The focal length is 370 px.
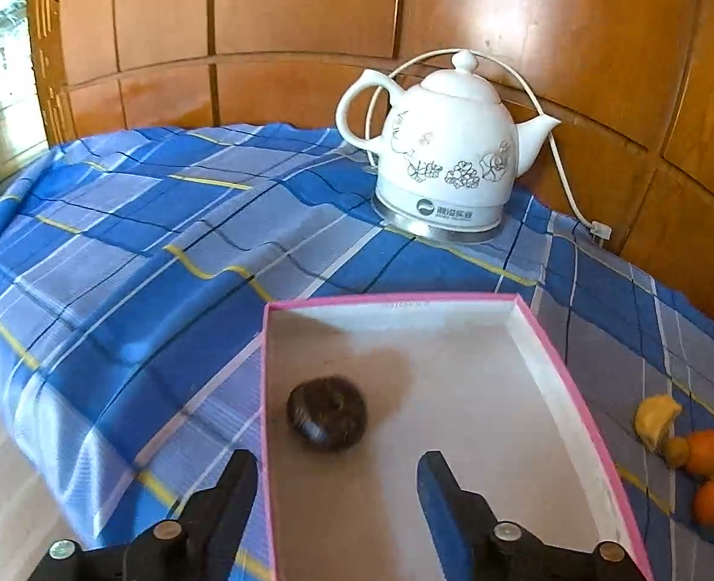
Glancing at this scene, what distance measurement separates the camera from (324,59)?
0.533 metres

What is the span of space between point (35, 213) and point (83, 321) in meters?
0.388

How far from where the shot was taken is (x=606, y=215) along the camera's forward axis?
0.450 m

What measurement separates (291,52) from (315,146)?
0.188 m

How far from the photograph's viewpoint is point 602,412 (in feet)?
0.738

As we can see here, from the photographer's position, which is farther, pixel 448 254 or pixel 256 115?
pixel 256 115

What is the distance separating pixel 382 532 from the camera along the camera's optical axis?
0.155m

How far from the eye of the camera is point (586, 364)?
26.1 cm

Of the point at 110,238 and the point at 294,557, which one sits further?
the point at 110,238

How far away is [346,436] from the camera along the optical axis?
0.581ft

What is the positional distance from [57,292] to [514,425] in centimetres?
41.2

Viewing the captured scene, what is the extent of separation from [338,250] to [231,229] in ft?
0.351

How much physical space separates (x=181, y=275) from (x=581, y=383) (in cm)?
33.8

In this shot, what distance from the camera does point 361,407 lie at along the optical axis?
0.190 meters

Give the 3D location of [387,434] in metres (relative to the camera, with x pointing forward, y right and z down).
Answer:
(0.199, 0.018, 0.081)

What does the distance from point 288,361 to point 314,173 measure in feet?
0.936

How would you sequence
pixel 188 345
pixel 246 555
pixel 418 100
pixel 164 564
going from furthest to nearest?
pixel 418 100 → pixel 188 345 → pixel 246 555 → pixel 164 564

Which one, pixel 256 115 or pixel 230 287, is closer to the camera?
pixel 230 287

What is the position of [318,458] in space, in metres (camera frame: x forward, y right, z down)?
(0.184, -0.020, 0.089)

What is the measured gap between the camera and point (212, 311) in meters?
0.243

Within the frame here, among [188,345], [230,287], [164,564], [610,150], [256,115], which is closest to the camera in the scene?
[164,564]

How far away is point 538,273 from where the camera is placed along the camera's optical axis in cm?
34.3

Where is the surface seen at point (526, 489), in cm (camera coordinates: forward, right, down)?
(17.6, 10.1, 11.0)
